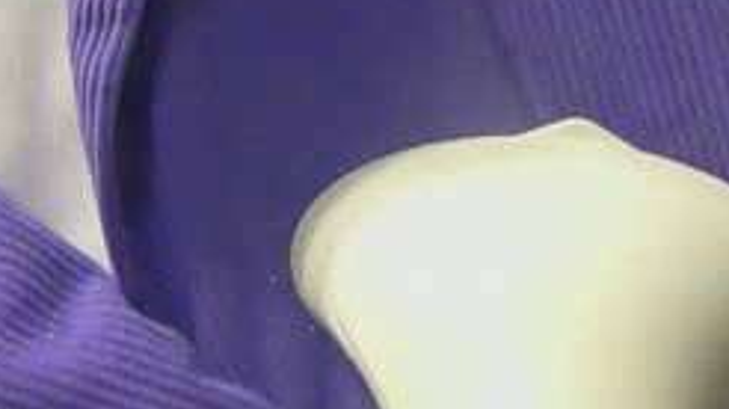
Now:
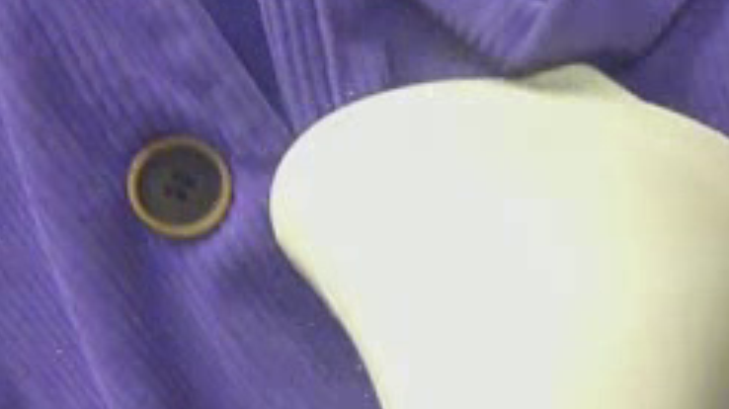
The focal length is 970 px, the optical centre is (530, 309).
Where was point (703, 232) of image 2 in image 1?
moved
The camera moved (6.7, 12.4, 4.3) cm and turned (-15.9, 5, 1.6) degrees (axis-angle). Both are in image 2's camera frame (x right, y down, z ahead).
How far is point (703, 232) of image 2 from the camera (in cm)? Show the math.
Same point in image 1: it moved, so can't triangulate
Estimated depth ≈ 13.6 cm
